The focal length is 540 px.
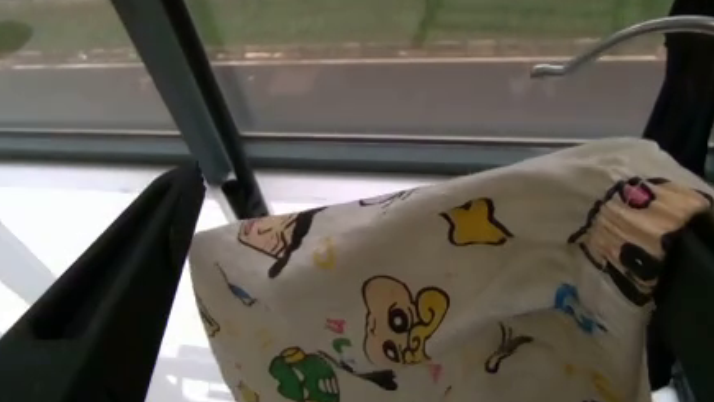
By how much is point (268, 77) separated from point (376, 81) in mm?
306

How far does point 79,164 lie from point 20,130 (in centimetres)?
24.6

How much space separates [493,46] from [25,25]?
1254 mm

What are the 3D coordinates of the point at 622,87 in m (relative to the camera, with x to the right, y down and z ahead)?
(0.660, -0.283, 1.311)

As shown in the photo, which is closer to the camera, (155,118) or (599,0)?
(599,0)

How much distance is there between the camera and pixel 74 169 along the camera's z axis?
1.778m

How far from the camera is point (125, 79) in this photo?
60.66 inches

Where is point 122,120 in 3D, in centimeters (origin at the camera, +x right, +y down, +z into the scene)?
(-75.2, -25.7, 168.7)

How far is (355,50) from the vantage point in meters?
1.356

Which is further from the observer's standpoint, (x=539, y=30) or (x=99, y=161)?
(x=99, y=161)

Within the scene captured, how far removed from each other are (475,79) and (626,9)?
37.6 centimetres

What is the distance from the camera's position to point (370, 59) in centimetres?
137.2

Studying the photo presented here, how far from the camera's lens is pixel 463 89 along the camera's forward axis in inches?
55.17

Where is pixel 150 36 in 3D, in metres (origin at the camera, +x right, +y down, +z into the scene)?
(-0.489, -0.387, 1.240)

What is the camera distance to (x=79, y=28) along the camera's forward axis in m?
1.418

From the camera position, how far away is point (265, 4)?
4.216 ft

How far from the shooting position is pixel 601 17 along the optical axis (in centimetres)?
117.9

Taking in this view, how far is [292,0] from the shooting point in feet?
4.165

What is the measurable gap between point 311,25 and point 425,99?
0.366 metres

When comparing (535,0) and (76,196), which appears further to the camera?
(76,196)

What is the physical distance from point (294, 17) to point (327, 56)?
5.32 inches
